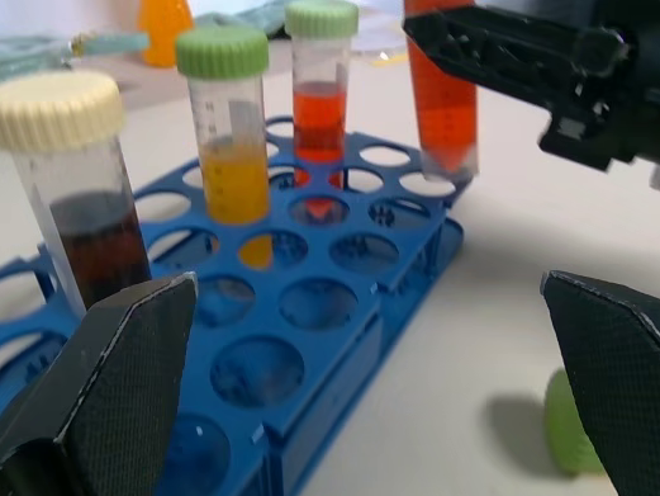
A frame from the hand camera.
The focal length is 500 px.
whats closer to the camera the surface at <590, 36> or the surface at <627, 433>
the surface at <627, 433>
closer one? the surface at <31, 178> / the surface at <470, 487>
the surface at <31, 178>
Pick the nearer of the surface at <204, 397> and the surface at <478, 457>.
the surface at <204, 397>
